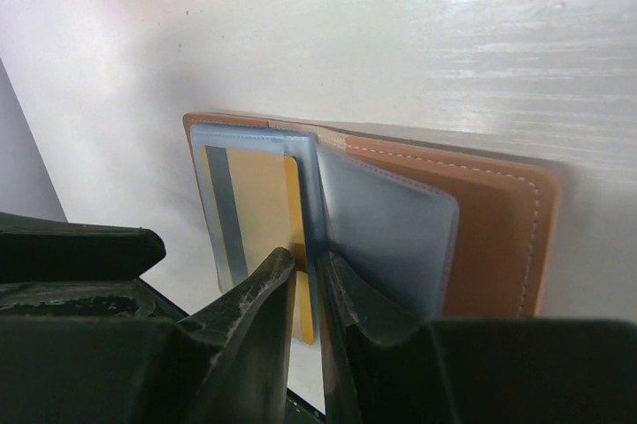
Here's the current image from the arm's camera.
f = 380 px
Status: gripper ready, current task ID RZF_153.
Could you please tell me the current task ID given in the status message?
The current task ID is RZF_153.

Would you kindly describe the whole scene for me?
A brown item with stitched edges and a light blue inside, which looks like a wallet, lies on a pale, shiny surface. A flat beige piece with a dark stripe and a yellow edge sits on its left side. Black gripper parts reach in from the left and bottom of the view.

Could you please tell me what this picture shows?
It shows a black gripper over a brown and light blue wallet-like item on a pale surface.

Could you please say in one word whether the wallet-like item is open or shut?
Open

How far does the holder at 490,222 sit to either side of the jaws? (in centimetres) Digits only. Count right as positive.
+4.6

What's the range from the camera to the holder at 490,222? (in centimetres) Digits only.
9.3

